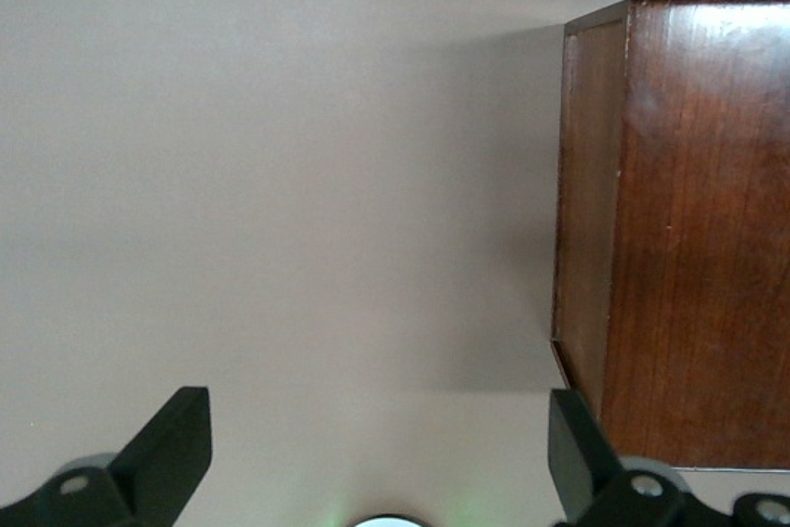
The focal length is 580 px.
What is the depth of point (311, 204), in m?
0.632
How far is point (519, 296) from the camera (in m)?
0.642
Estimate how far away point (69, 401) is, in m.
0.704
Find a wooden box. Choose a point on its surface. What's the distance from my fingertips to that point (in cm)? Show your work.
Where the fingertips would meet: pixel (379, 419), depth ≈ 16.4 cm
Wooden box: pixel (719, 292), depth ≈ 40.7 cm
Ahead = object depth − fingertip depth = 40.7 − 16.4 = 24.3 cm
Right of the fingertips ≈ 22.6 cm
Down from the fingertips ≈ 0.2 cm
Distance = √(ahead² + right² + down²) = √(24.3² + 22.6² + 0.2²) = 33.2 cm
